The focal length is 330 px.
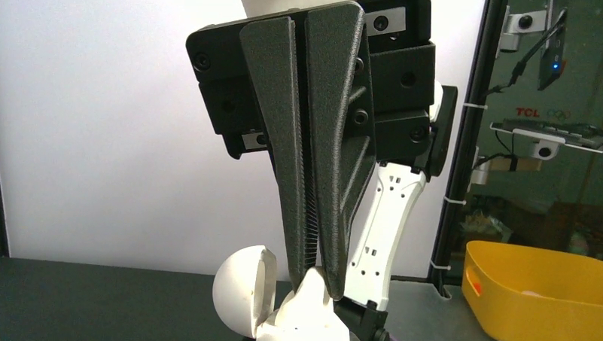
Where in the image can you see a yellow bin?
(544, 288)

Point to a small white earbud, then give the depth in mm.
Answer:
[312,287], 89 mm

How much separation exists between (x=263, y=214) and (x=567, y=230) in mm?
3090

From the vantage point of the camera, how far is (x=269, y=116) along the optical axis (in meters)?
0.108

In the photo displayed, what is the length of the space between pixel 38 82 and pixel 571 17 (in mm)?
3045

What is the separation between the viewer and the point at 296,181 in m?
0.099

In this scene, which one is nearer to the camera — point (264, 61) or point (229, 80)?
point (264, 61)

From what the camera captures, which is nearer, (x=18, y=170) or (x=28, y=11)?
(x=28, y=11)

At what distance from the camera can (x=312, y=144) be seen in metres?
0.102

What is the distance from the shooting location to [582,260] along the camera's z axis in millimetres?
699

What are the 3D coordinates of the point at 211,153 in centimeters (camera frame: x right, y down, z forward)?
(-19.7, -3.6, 71.5)

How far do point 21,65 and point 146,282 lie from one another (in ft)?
1.697

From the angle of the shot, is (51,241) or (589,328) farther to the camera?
(51,241)

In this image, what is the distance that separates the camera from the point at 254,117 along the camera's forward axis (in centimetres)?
15.3

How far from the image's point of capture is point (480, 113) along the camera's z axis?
0.665 metres

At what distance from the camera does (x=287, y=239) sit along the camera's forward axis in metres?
0.097

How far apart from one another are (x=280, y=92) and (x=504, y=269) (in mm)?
806

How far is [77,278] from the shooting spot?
0.665m

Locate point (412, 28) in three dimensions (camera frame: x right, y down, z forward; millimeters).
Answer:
(47, -60, 138)
